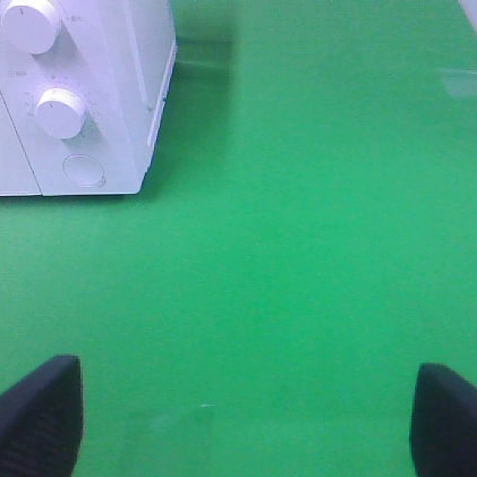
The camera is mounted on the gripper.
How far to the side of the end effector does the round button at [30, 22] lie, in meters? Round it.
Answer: I'd say 0.15 meters to the left.
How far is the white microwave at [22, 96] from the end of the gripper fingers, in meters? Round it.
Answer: I estimate 0.40 meters.
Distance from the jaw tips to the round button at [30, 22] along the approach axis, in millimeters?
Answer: 322 millimeters.
